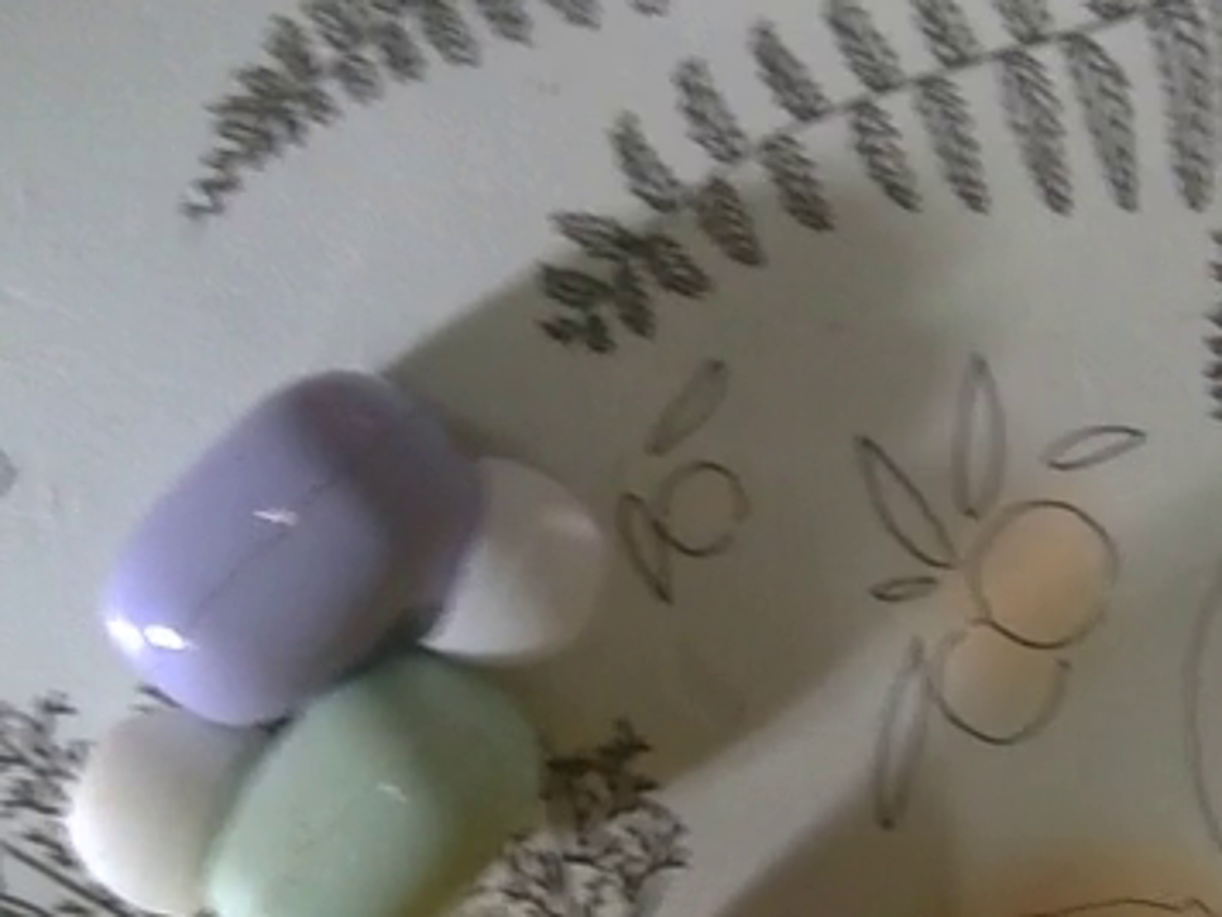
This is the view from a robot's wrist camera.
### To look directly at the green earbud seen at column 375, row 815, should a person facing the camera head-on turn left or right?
Right.

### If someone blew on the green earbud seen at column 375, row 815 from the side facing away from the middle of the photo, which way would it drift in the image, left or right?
Right.

